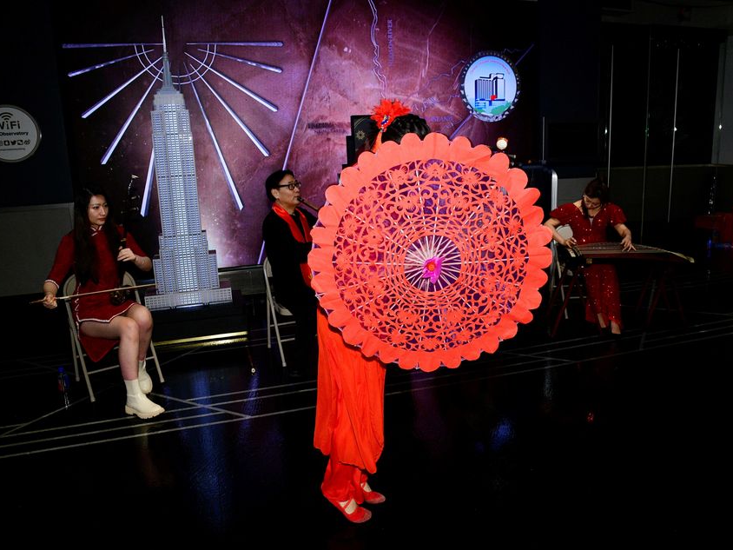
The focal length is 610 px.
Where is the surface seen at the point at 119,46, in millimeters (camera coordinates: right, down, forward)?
(-2569, -2377, 6401)

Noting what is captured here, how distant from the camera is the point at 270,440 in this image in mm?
3293

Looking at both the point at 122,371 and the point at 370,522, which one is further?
the point at 122,371

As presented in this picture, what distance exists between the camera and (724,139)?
10631mm

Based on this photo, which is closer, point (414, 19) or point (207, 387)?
point (207, 387)

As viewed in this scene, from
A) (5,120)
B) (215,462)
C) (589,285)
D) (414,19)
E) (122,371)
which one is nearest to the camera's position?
(215,462)

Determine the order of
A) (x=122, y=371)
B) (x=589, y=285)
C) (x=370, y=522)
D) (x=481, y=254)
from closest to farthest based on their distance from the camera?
(x=481, y=254)
(x=370, y=522)
(x=122, y=371)
(x=589, y=285)

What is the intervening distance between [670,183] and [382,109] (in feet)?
31.0

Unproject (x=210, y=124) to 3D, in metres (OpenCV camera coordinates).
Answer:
(-1.73, -1.67, 6.81)

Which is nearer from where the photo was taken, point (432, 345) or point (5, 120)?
point (432, 345)

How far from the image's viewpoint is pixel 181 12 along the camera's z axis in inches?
257

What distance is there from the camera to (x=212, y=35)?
21.9 ft

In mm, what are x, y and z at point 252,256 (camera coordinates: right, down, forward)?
(-1338, -214, 7204)

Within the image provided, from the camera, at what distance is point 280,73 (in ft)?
22.8

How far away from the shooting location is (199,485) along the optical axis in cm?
287

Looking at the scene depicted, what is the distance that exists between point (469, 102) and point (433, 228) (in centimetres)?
622

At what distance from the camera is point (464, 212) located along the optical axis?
193cm

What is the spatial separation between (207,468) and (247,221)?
14.5 feet

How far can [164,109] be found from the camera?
4.94 metres

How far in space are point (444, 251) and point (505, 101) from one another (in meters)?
6.53

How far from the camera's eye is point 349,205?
1926mm

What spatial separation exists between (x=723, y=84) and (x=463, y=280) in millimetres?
10912

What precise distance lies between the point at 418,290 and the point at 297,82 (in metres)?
5.63
